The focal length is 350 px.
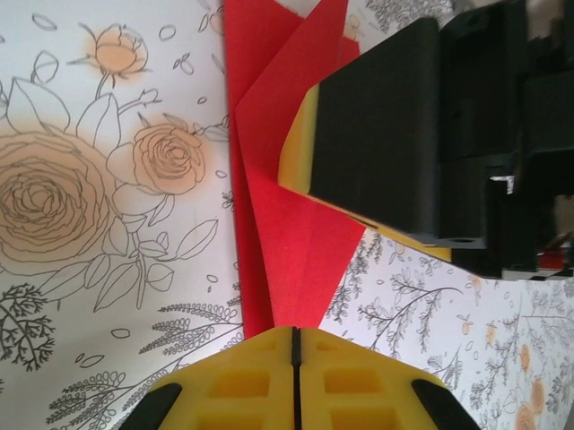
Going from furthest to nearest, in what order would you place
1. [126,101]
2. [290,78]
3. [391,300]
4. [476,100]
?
1. [391,300]
2. [290,78]
3. [126,101]
4. [476,100]

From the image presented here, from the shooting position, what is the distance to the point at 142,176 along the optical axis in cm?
11.9

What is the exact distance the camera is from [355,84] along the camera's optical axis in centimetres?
10.2

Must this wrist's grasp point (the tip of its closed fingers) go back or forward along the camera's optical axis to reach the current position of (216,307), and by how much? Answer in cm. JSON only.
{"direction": "forward", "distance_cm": 3.5}

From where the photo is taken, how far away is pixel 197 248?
12.8 cm

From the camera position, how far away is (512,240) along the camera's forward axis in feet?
0.35

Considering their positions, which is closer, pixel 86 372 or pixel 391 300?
pixel 86 372

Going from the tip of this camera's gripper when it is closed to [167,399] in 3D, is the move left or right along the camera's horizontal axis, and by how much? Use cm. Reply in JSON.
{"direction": "left", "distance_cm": 2.2}

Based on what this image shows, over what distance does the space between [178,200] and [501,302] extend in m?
0.28

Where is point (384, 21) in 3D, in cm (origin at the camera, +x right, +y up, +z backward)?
(6.3, 12.9, -23.0)

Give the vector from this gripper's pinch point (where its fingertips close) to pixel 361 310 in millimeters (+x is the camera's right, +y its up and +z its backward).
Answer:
(35, -14, -84)

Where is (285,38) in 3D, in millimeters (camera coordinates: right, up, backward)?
(-2, 87, -170)

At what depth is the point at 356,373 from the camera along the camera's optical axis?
70 mm

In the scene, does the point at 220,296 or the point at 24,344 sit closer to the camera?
the point at 24,344

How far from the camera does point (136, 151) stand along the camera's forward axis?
11.9 cm

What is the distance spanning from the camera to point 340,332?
16.6 cm

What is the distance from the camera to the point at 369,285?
18.3 centimetres

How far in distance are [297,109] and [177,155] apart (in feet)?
0.20

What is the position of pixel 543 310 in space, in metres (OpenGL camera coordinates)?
(0.250, -0.093, -0.340)

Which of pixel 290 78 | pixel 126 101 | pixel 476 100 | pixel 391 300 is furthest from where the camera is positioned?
pixel 391 300

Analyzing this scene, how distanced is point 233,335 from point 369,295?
8.1 cm

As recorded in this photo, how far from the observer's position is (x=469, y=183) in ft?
0.28

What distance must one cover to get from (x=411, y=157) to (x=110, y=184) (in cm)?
9.2

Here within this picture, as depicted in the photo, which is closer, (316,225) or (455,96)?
(455,96)

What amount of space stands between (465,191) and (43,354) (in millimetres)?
119

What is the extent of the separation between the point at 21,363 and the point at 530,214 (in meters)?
0.15

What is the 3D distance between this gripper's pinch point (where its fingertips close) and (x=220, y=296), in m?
0.05
